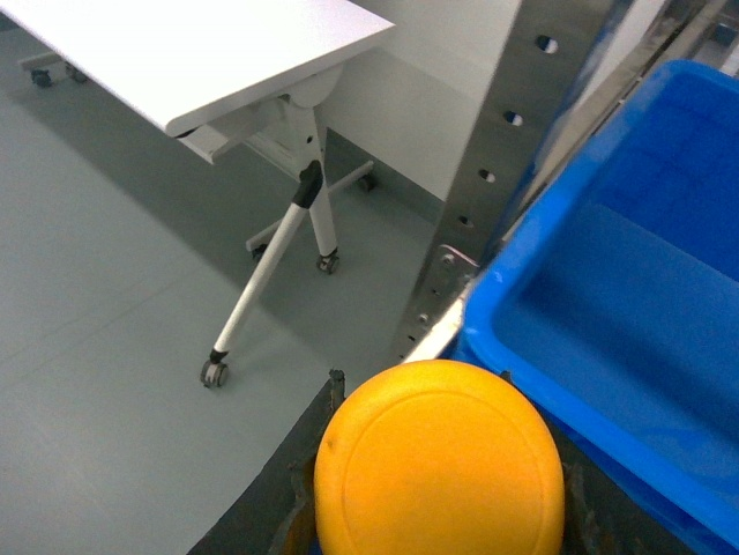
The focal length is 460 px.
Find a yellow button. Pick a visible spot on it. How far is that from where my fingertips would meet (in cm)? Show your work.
Where the fingertips would meet: pixel (419, 390), depth ~ 10.1 cm
Yellow button: pixel (439, 457), depth ~ 6.8 cm
Ahead = object depth - fingertip depth = 6.8 - 10.1 = -3.3 cm
Right of the fingertips ~ 0.0 cm
Down from the fingertips ~ 0.2 cm
Distance = sqrt(ahead**2 + right**2 + down**2) = sqrt((-3.3)**2 + 0.0**2 + 0.2**2) = 3.3 cm
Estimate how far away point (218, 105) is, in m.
0.62
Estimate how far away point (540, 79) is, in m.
0.27
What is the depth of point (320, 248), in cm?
124.0
